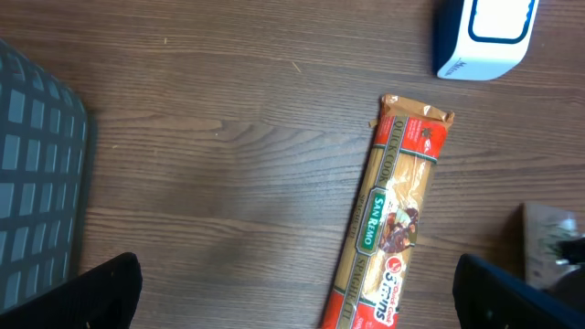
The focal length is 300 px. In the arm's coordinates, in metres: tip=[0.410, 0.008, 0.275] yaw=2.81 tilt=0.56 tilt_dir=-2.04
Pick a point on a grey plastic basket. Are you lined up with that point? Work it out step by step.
Grey plastic basket: pixel (43, 115)
Spot straight below the gripper: (273, 214)
Error right in the image ≈ -0.212 m
Error up in the image ≈ 0.092 m
Image right, in the arm's axes = (cos(yaw), sin(yaw)) = (cos(2.81), sin(2.81)) = (-0.946, 0.326)
Image up, in the arm's axes = (-sin(yaw), cos(yaw)) = (-0.326, -0.946)
Move = error right · image right + error up · image up = -0.212 · (-0.946, 0.326) + 0.092 · (-0.326, -0.946) = (0.171, -0.156) m
Target = tip + move = (0.410, 0.008) + (0.171, -0.156) = (0.581, -0.148) m
Distance to move = √(0.171² + (-0.156)²) = 0.231 m
Lined up (within 0.02 m)? 0.231 ≥ 0.02, so no
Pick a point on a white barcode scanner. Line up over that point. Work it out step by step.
White barcode scanner: pixel (482, 26)
Spot straight below the gripper: (273, 214)
Error right in the image ≈ 0.238 m
Error up in the image ≈ 0.224 m
Image right, in the arm's axes = (cos(yaw), sin(yaw)) = (cos(2.81), sin(2.81)) = (-0.946, 0.326)
Image up, in the arm's axes = (-sin(yaw), cos(yaw)) = (-0.326, -0.946)
Move = error right · image right + error up · image up = 0.238 · (-0.946, 0.326) + 0.224 · (-0.326, -0.946) = (-0.298, -0.134) m
Target = tip + move = (0.410, 0.008) + (-0.298, -0.134) = (0.112, -0.126) m
Distance to move = √((-0.298)² + (-0.134)²) = 0.327 m
Lined up to begin with (within 0.02 m)? 0.327 ≥ 0.02, so no
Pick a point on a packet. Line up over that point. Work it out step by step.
Packet: pixel (415, 123)
Spot straight below the gripper: (273, 214)
Error right in the image ≈ 0.169 m
Error up in the image ≈ 0.112 m
Image right, in the arm's axes = (cos(yaw), sin(yaw)) = (cos(2.81), sin(2.81)) = (-0.946, 0.326)
Image up, in the arm's axes = (-sin(yaw), cos(yaw)) = (-0.326, -0.946)
Move = error right · image right + error up · image up = 0.169 · (-0.946, 0.326) + 0.112 · (-0.326, -0.946) = (-0.196, -0.051) m
Target = tip + move = (0.410, 0.008) + (-0.196, -0.051) = (0.214, -0.043) m
Distance to move = √((-0.196)² + (-0.051)²) = 0.203 m
Lined up to begin with (within 0.02 m)? 0.203 ≥ 0.02, so no
